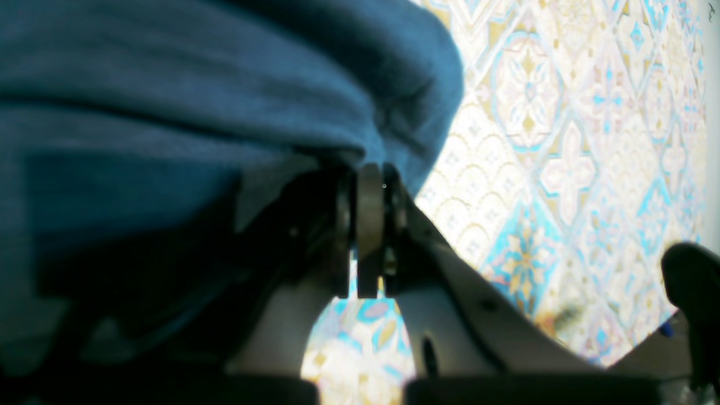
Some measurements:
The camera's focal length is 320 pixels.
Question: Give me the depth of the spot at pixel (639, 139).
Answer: 331 mm or so.

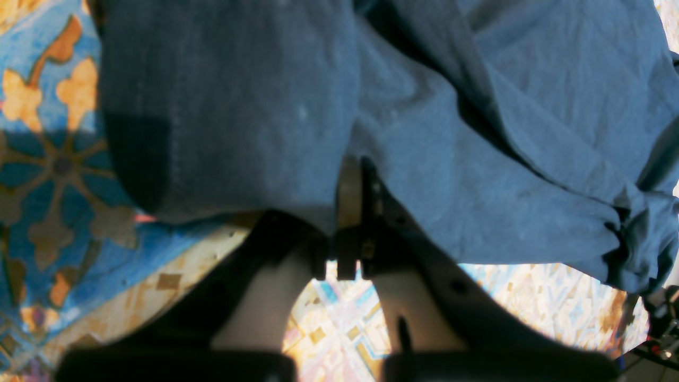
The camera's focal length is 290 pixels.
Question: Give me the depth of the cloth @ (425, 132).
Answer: 149 mm or so.

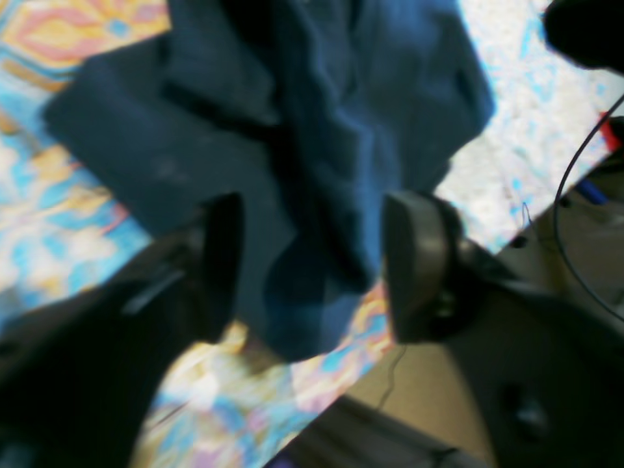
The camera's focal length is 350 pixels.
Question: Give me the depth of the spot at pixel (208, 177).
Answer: 175 mm or so.

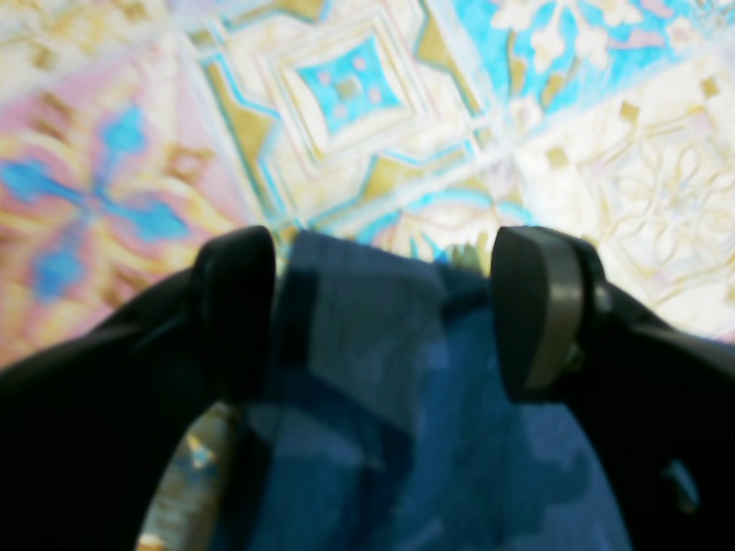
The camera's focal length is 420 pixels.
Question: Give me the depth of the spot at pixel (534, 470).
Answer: 114 mm or so.

